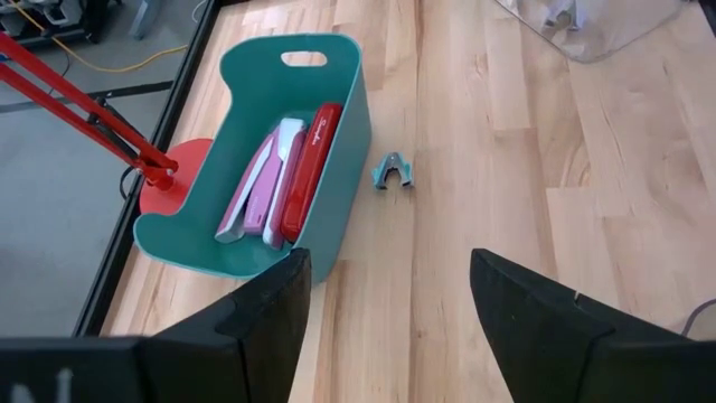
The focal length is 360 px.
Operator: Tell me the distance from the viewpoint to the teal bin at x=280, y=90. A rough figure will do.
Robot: 0.47 metres
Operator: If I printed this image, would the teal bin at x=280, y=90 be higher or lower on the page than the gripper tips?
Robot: higher
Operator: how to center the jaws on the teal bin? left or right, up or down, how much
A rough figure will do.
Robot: 0.12 metres to the left and 0.04 metres up
